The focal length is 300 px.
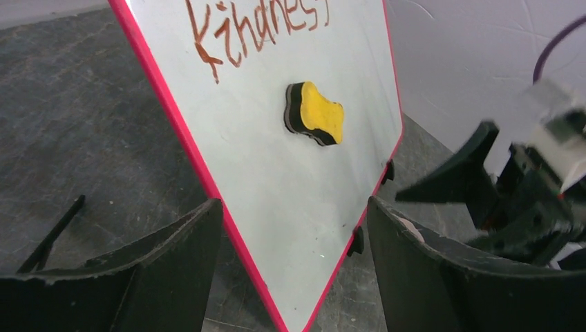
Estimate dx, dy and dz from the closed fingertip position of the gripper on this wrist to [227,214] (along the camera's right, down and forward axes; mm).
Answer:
(-41, 10, 32)

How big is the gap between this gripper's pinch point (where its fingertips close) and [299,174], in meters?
0.099

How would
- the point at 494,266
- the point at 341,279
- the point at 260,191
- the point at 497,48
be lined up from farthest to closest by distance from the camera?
the point at 497,48 → the point at 341,279 → the point at 260,191 → the point at 494,266

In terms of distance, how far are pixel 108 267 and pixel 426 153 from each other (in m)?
0.603

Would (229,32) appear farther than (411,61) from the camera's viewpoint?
No

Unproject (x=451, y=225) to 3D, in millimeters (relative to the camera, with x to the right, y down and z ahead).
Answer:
(254, 96, 490)

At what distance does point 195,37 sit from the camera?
0.540 ft

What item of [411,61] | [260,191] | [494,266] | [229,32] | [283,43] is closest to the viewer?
[494,266]

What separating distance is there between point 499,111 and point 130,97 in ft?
2.165

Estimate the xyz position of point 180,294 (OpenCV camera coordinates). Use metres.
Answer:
(-0.036, 0.040, 0.092)

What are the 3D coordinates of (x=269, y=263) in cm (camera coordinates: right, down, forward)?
(-2.0, 7.0, 21.4)

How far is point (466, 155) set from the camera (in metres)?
0.299

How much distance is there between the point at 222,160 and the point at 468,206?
277mm

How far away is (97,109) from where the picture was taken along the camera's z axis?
1.008 feet

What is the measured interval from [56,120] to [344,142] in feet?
0.930

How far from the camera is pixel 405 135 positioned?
58.8 cm

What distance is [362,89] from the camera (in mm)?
369

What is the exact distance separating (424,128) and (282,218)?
0.565 metres

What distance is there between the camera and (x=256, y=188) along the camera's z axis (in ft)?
0.669

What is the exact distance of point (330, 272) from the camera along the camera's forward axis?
0.954ft

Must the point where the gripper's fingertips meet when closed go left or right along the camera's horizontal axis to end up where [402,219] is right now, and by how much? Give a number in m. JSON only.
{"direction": "right", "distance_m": 0.041}

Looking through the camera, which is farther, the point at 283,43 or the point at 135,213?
the point at 135,213

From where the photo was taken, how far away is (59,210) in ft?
0.791

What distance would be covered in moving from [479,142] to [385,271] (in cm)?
23.5

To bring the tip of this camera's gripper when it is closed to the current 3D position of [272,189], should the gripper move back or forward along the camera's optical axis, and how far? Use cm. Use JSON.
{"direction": "forward", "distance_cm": 6.9}

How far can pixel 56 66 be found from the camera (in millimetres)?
314

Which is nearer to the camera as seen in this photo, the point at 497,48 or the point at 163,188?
the point at 163,188
